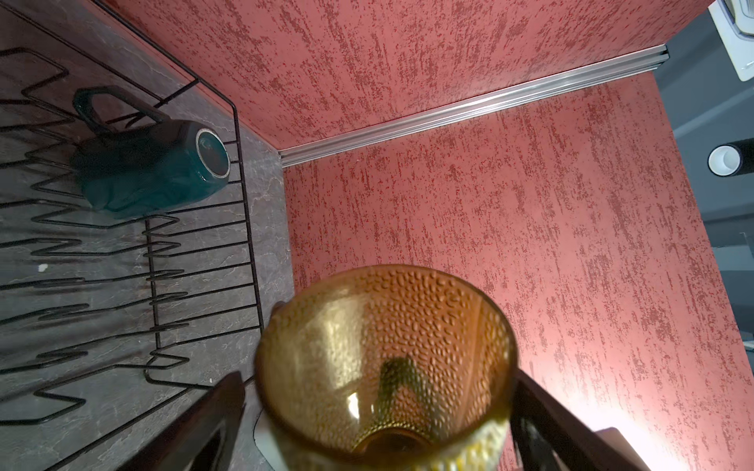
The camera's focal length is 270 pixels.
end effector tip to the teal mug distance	10.7 in
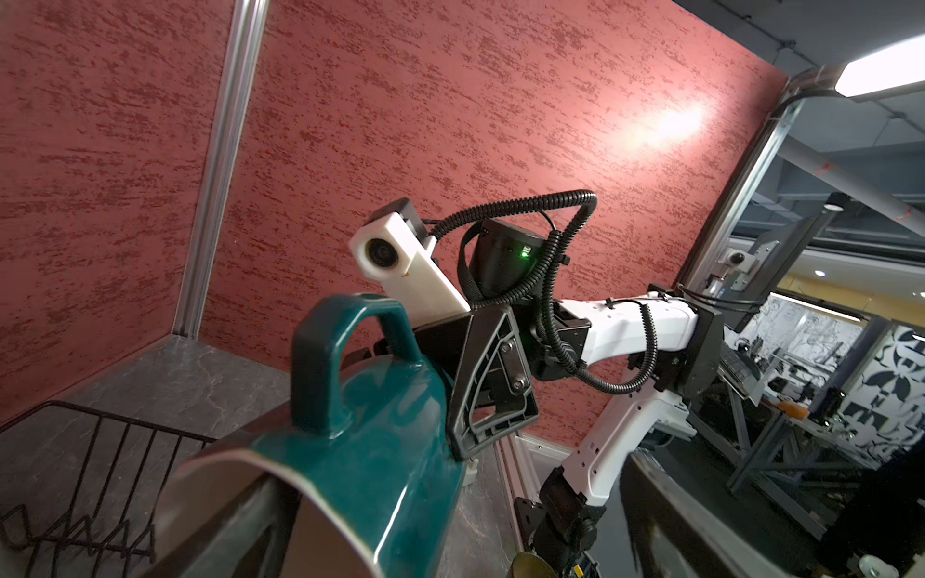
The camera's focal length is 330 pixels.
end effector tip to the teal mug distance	1.2 in
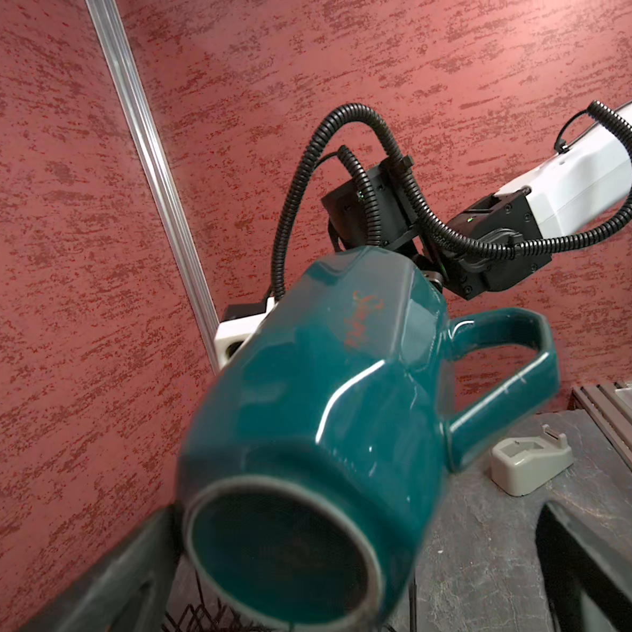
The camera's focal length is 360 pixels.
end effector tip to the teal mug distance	1.4 in
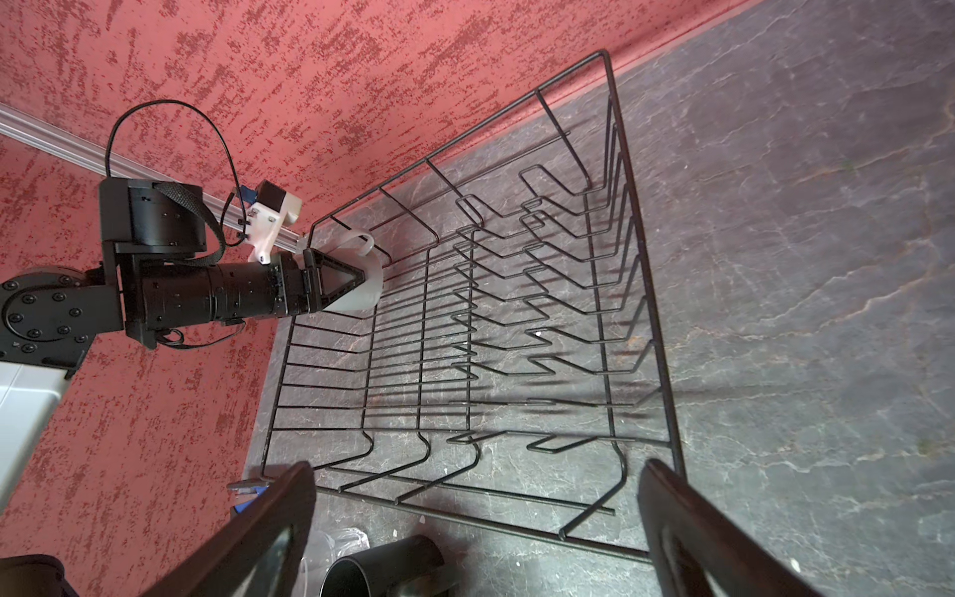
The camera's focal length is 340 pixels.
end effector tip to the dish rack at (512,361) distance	11.2 in
